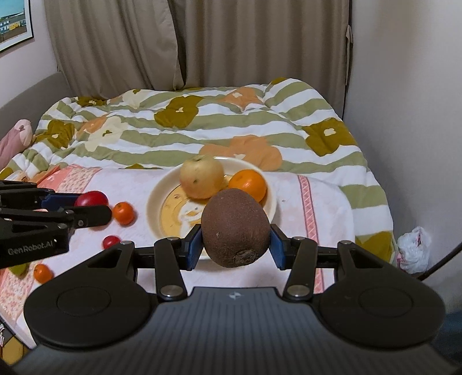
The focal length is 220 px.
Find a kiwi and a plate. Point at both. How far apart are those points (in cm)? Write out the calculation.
Kiwi: pixel (236, 229), depth: about 11.9 cm
Plate: pixel (172, 214), depth: about 33.2 cm
Difference in the image plane: about 10.3 cm
Depth difference = 33.2 - 11.9 = 21.3 cm
Distance = sqrt(difference in the image plane^2 + depth difference^2) = sqrt(10.3^2 + 21.3^2) = 23.7 cm
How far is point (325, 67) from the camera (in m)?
1.156
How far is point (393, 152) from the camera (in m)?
0.733
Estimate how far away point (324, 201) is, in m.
0.333
